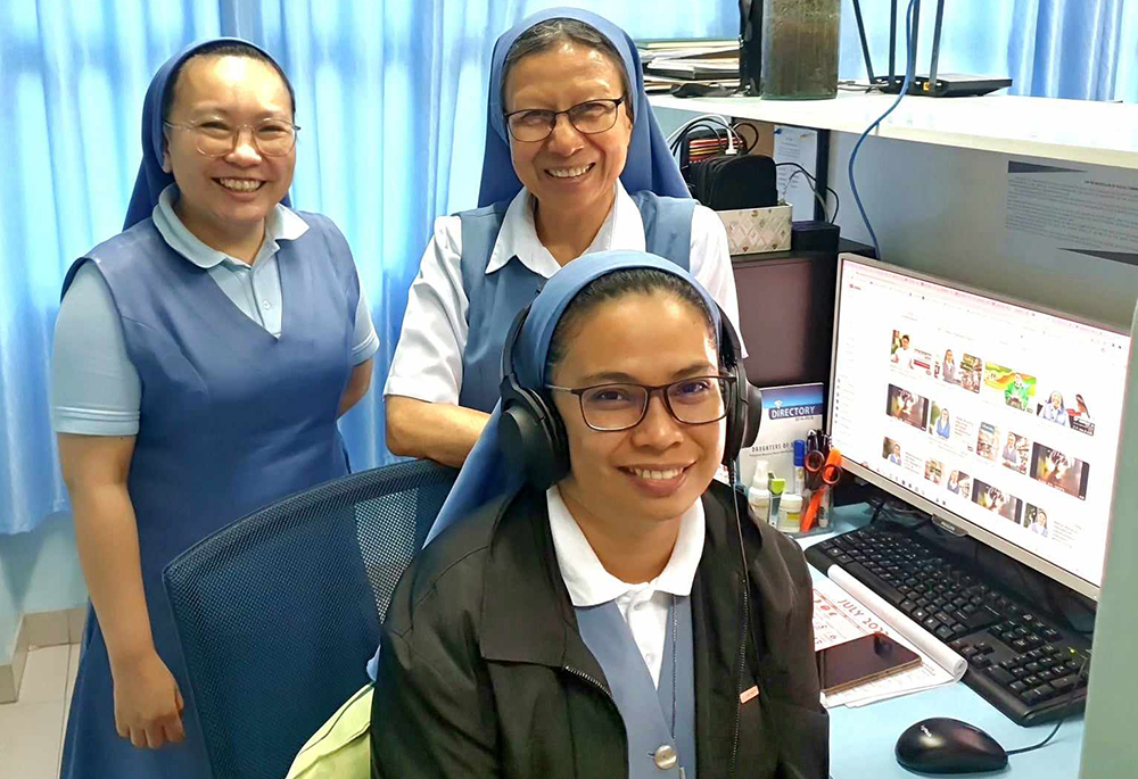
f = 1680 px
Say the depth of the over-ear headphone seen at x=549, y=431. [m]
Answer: 1.324 m
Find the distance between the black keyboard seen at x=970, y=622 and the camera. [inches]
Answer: 62.6 in
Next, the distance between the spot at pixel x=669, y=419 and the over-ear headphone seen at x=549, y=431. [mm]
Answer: 96 mm
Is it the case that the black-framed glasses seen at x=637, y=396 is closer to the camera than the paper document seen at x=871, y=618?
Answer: Yes
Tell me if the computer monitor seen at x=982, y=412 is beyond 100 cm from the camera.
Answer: Yes
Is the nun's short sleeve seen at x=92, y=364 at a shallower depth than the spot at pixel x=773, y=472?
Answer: Yes
